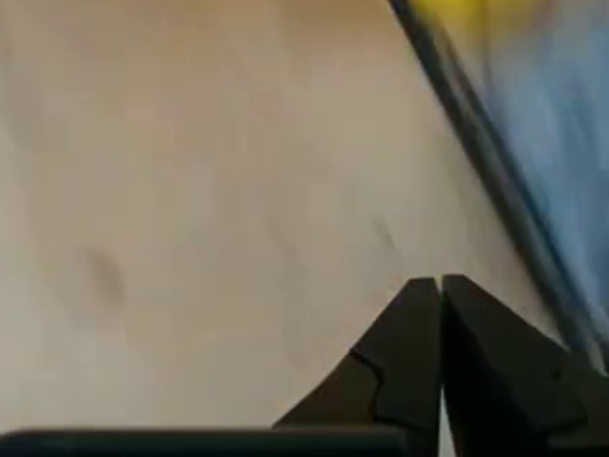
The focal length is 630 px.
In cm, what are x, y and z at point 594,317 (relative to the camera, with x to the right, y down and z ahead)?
(12.2, 3.7, 25.2)

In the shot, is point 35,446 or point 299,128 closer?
point 35,446

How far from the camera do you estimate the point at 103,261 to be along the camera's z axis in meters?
0.308

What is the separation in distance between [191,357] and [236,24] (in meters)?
0.159

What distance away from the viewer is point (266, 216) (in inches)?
11.47

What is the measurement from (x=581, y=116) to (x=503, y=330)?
21.3 centimetres

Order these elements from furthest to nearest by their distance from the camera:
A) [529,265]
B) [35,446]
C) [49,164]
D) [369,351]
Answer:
[49,164], [529,265], [369,351], [35,446]

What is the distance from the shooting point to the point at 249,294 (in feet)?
0.951

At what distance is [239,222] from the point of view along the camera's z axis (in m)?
0.294

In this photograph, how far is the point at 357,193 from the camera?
282 mm

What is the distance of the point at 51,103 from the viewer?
0.323 m

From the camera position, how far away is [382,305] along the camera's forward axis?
0.275 meters

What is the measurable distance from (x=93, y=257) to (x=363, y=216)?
0.428 feet

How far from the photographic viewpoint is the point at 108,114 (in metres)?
0.315

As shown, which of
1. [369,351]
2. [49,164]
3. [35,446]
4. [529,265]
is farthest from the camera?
[49,164]

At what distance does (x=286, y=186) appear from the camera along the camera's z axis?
0.954ft

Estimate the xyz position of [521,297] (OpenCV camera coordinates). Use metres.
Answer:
(0.093, 0.030, 0.262)

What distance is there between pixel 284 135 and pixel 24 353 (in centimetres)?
16.0

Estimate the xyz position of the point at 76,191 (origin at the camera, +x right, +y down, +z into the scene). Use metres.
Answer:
(-0.109, -0.018, 0.315)

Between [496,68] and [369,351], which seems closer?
[369,351]

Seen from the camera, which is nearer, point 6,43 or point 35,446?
point 35,446

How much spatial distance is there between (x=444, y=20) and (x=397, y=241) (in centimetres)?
10.4

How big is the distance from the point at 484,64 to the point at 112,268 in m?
0.197
